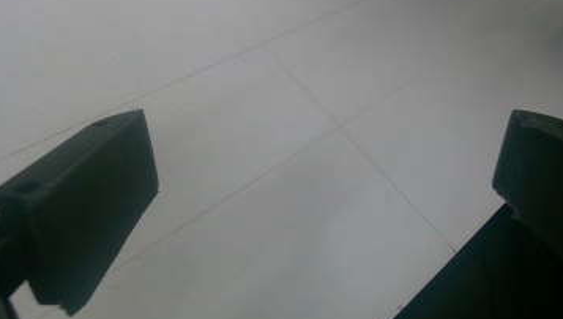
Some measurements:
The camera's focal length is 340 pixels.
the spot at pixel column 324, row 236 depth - 19.9 centimetres
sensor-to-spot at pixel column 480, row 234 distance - 20.9 centimetres
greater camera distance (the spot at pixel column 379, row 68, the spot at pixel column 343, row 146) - the spot at pixel column 379, row 68
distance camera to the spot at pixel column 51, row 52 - 24.5 centimetres
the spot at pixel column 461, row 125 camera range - 24.8 centimetres
